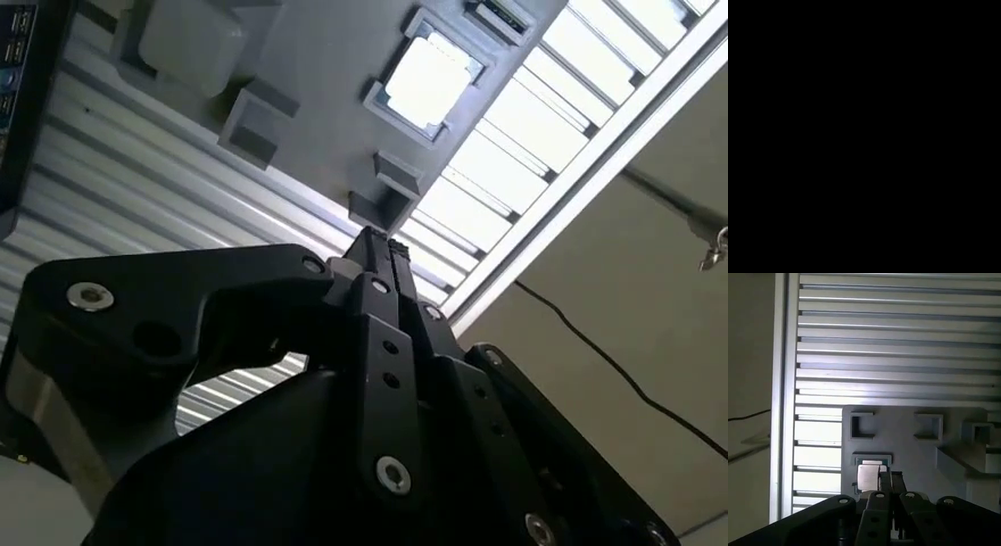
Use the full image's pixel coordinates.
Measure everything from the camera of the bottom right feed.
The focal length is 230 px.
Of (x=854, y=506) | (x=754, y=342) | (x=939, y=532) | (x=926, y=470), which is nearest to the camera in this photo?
(x=939, y=532)

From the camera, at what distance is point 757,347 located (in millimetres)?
1183

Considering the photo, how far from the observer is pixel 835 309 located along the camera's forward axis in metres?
0.342

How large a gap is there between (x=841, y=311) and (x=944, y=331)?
0.159 m

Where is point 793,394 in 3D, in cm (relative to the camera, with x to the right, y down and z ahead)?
(-10.8, -2.2, 34.8)

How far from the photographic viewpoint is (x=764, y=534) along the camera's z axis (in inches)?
3.28

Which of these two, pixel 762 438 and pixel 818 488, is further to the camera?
pixel 762 438

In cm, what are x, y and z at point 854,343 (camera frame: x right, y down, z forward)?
(-1.5, -10.0, 34.2)

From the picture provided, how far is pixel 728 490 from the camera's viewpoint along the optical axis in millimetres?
1226

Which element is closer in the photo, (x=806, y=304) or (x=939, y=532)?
(x=939, y=532)

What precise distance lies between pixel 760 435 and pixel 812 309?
3.337ft

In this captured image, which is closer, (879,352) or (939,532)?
(939,532)

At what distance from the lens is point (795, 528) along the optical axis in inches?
3.44

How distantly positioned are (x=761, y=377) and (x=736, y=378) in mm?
130

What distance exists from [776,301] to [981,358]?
32.2 cm

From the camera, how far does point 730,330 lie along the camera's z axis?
3.898ft

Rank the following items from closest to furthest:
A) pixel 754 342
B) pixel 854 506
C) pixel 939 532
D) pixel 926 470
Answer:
pixel 939 532
pixel 854 506
pixel 926 470
pixel 754 342

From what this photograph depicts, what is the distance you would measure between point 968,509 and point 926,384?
0.838 ft

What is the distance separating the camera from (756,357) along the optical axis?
3.887ft

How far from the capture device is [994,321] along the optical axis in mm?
329

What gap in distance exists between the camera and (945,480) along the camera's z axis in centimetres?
33.3

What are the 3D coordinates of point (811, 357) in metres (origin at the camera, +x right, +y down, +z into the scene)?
(-0.080, -0.079, 0.346)

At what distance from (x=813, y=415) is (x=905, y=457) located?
15.3 cm
